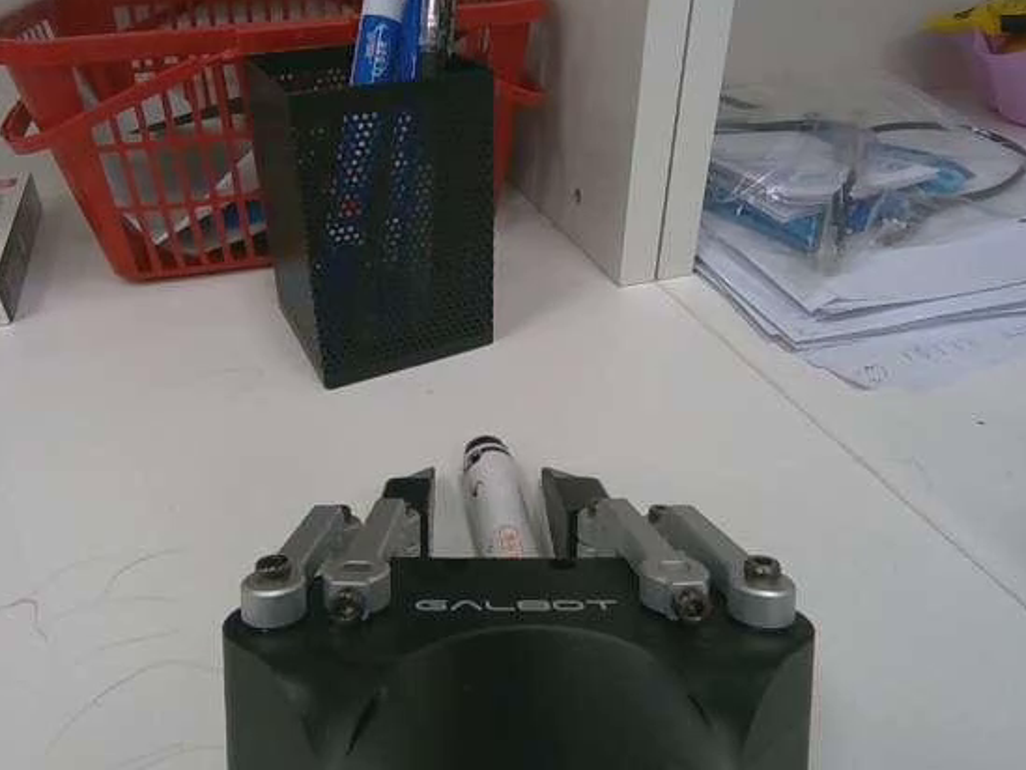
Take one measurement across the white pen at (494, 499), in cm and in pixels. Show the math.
Real size ≈ 1.8 cm
Edges: (464, 506), (524, 493)
Apparent size = √((524 - 464)² + (506 - 493)²) = 61 px
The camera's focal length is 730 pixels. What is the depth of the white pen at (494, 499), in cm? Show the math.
Depth = focal length × real size / apparent size = 730 × 1.8 / 61 = 21.5 cm
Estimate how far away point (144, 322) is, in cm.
32.0
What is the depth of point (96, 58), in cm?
27.5
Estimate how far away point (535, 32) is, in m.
0.375
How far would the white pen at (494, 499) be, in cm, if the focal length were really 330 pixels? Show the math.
Depth = focal length × real size / apparent size = 330 × 1.8 / 61 = 9.7 cm
